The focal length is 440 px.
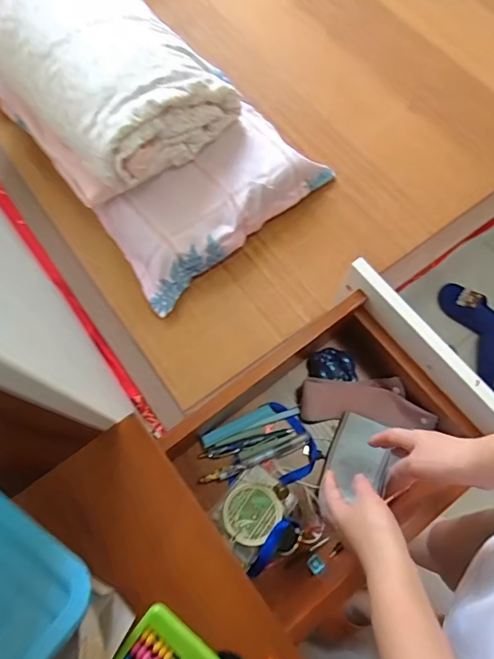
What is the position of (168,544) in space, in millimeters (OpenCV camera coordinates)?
(-84, 232, 469)

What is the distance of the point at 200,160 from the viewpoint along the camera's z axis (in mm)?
946

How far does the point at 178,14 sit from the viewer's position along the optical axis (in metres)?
1.322

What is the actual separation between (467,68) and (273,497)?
4.182 feet

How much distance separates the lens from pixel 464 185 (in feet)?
3.430

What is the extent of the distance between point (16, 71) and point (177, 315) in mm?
587

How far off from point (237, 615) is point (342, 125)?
108.6cm

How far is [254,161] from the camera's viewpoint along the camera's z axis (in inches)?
37.87

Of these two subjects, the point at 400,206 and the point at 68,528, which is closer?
the point at 68,528

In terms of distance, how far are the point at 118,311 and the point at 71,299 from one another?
0.341 feet

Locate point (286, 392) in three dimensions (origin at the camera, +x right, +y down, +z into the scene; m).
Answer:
(0.061, 0.099, 0.698)

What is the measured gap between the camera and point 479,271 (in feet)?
5.129

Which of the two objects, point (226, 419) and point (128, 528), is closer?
point (128, 528)

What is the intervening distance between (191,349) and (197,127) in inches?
17.76

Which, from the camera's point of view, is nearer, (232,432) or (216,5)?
(232,432)

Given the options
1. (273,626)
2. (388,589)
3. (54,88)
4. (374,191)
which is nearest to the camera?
(388,589)

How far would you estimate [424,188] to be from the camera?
103.7cm

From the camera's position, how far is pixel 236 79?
48.75 inches

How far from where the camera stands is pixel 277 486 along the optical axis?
633 mm

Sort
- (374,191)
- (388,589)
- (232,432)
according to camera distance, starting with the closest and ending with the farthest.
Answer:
(388,589), (232,432), (374,191)

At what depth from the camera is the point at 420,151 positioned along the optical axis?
1098mm

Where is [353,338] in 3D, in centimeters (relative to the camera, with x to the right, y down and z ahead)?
(16.7, 1.5, 70.4)

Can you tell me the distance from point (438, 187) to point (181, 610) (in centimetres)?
99.0
